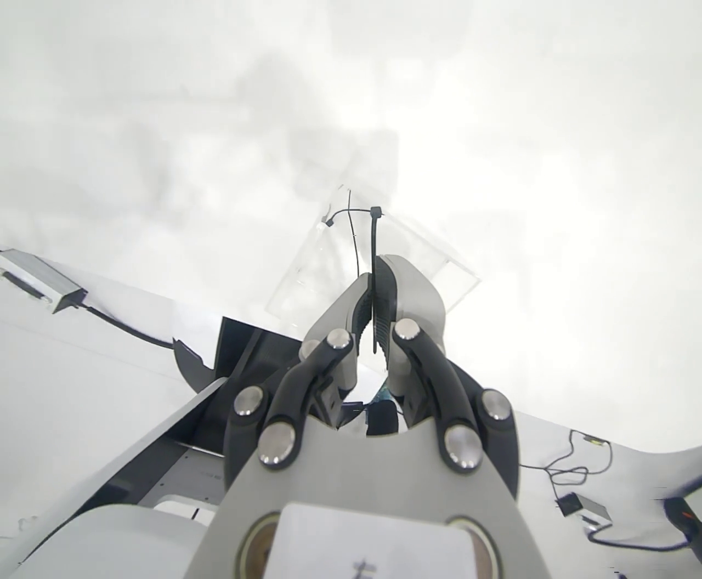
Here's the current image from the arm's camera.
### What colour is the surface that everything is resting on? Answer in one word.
White

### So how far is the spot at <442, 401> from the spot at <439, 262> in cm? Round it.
12 centimetres

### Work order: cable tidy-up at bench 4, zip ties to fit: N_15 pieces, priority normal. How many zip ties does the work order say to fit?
The work order says to fit N_15 pieces.

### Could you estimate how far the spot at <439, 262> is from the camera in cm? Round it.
18 centimetres

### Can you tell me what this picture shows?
A grey two-fingered robotic gripper holds a thin black zip tie over a bright white surface, with a clear rectangular object below and cabled devices off to the sides.

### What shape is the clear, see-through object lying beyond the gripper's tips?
Roughly rectangular

